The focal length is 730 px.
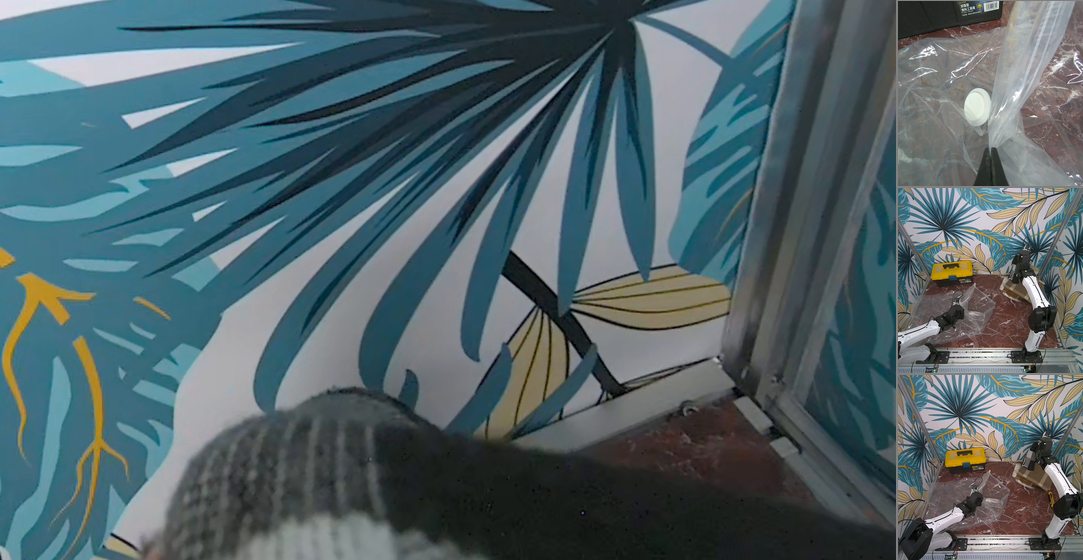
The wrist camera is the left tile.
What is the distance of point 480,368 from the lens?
0.501 m

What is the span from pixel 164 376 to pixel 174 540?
33.6 cm

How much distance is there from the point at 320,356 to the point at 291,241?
8.5 cm

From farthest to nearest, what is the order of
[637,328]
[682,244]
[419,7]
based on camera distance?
[637,328]
[682,244]
[419,7]

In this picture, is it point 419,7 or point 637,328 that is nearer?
point 419,7

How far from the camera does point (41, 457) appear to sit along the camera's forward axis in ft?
1.246

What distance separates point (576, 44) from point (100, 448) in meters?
0.322

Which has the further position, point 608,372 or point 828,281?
point 608,372

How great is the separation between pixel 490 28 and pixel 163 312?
0.204 meters

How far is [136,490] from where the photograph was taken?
430 millimetres

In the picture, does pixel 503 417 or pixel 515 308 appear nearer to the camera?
pixel 515 308

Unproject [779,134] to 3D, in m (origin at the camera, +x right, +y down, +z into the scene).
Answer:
(0.168, -0.077, 0.462)

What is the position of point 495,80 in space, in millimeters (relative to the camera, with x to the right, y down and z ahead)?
(20, -89, 362)

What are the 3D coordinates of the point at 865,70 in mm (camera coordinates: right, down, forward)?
(187, -97, 416)

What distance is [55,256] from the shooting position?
30.6cm

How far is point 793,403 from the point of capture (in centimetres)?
60.8

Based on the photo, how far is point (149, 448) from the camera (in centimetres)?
41.4

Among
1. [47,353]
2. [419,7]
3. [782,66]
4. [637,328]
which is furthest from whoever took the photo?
[637,328]

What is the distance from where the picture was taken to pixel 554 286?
0.480 metres

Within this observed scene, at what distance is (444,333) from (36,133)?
0.267 meters

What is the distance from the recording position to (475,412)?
20.77 inches

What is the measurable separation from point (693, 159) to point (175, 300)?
294 millimetres

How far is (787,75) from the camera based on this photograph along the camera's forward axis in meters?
0.437
